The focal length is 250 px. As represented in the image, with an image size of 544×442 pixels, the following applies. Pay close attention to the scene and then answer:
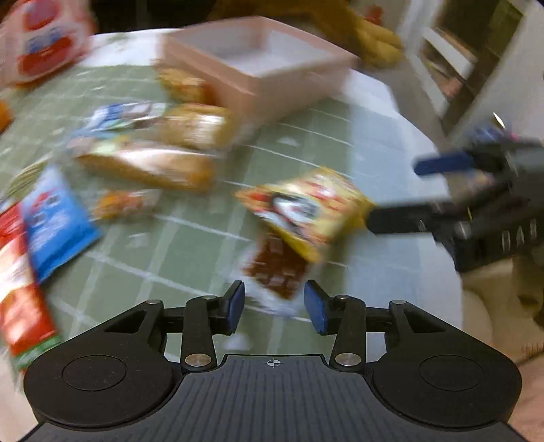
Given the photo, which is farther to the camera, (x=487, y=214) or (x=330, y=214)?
(x=330, y=214)

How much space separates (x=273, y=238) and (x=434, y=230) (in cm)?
12.6

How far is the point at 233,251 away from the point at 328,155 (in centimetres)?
15.1

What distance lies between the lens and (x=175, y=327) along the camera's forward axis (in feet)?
0.29

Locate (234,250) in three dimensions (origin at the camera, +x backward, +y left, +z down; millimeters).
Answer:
(-194, 30, 20)

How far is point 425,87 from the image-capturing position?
7.908 feet

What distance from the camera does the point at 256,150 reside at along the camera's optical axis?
0.819 ft

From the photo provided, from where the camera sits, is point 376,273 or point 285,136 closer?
point 376,273

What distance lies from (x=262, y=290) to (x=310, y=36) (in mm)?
373

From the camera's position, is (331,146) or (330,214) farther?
(331,146)

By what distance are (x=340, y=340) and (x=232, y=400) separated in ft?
0.12

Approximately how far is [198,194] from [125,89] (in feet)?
0.76

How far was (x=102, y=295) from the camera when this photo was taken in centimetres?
15.6

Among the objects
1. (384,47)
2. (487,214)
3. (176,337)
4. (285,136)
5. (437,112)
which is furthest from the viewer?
(437,112)

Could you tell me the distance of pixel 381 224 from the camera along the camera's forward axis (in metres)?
0.14

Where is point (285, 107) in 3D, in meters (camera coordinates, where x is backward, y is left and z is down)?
(-0.274, -0.014, -0.136)

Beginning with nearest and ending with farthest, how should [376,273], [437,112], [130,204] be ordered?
1. [130,204]
2. [376,273]
3. [437,112]

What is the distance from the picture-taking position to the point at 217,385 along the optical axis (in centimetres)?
5.1

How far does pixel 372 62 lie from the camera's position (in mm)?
1484

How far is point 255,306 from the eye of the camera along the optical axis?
17.5cm

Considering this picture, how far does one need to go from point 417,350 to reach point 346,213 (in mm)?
137

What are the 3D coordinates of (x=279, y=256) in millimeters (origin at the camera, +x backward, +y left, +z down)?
(-197, -5, 25)

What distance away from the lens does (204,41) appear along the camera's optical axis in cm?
31.1
